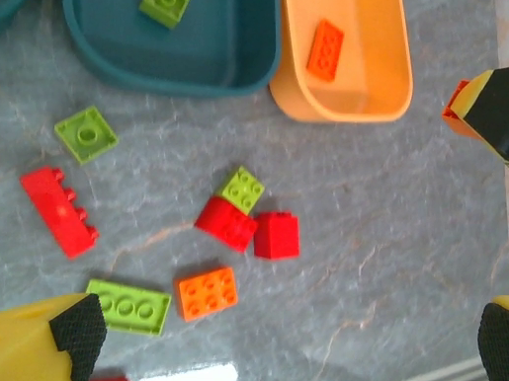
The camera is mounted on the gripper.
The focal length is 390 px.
### How far must the arm move sideways so the gripper is aligned with the green lego at pixel <131, 309>?
Best guess: 0.124 m to the left.

### The orange lego at pixel <205, 294>, left or right of the fingertips, and how much?
Maybe 0.072 m to the left.

### Project the fingertip-to-orange lego at pixel <205, 294> vector onto the approach axis: how long is it?
0.176 m or so.

### Along the tool's pointing axis, how far past the tip is the green lego at pixel <131, 309>?
The green lego at pixel <131, 309> is 0.151 m ahead.

### teleop check: sideways distance from claw to the red lego at pixel <75, 237>?
Something like 0.148 m to the left.

